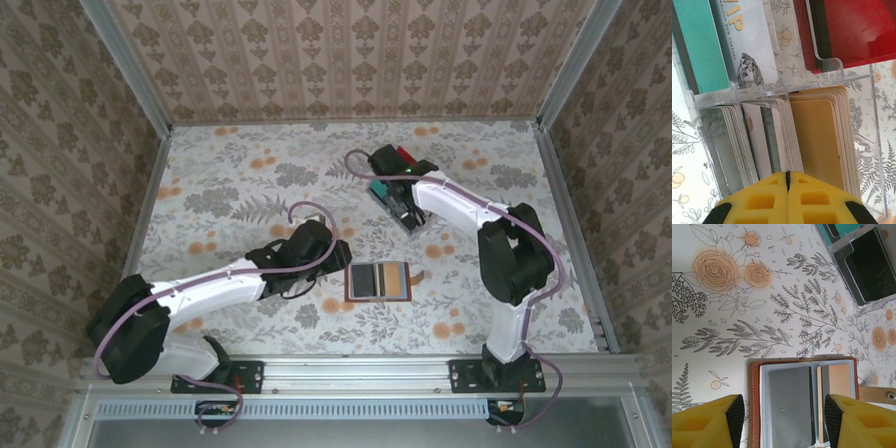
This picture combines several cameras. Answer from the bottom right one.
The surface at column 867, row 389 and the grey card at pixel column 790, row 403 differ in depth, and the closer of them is the grey card at pixel column 790, row 403.
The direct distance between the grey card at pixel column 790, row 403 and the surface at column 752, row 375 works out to 50 millimetres.
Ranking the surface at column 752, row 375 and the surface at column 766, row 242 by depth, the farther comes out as the surface at column 766, row 242.
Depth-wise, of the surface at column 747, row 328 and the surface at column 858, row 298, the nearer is the surface at column 747, row 328.
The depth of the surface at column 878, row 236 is 217 millimetres.
